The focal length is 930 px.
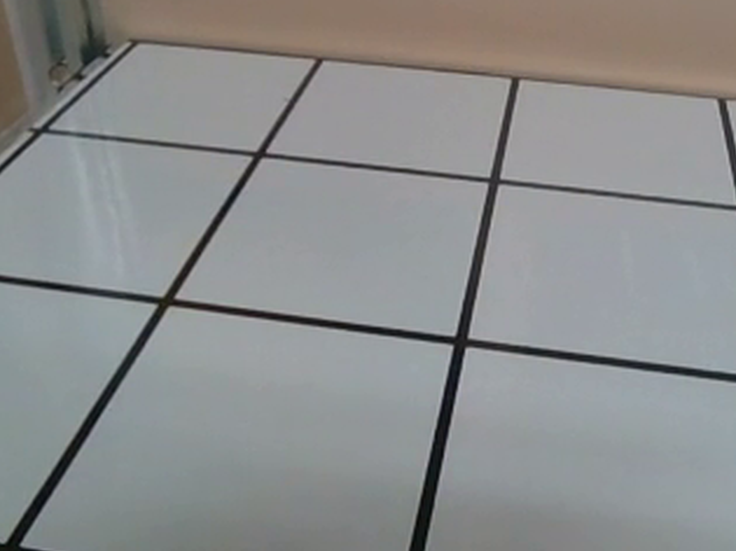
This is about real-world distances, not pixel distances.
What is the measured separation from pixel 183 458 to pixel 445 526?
0.245ft

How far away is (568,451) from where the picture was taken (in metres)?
0.259

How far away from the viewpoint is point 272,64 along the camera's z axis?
1.516 ft

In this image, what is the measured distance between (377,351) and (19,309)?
0.120 metres

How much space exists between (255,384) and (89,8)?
321 mm

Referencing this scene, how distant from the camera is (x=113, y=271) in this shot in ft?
1.079

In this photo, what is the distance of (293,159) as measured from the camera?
0.391m

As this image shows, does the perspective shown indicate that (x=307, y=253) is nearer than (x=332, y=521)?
No

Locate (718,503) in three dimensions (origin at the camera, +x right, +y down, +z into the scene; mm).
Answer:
(94, 61, 243)

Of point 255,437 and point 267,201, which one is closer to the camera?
point 255,437

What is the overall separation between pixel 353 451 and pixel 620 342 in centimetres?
9.6

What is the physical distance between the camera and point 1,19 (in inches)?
18.79

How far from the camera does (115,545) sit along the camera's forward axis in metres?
0.238

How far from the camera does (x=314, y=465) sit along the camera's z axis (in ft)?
0.844

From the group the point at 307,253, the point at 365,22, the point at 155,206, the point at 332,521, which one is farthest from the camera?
the point at 365,22

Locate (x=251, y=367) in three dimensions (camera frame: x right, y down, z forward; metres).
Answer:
(-0.035, 0.028, 0.288)

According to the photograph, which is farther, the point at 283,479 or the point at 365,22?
the point at 365,22

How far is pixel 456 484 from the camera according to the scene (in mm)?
251

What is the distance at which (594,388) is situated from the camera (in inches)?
10.98

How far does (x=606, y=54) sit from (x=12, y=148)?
0.292 metres

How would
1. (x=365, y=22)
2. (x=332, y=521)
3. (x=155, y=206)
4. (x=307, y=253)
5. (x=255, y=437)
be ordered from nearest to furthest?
1. (x=332, y=521)
2. (x=255, y=437)
3. (x=307, y=253)
4. (x=155, y=206)
5. (x=365, y=22)

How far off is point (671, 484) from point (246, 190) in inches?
7.88

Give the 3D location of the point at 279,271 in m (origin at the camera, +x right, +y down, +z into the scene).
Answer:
(-0.031, -0.001, 0.328)
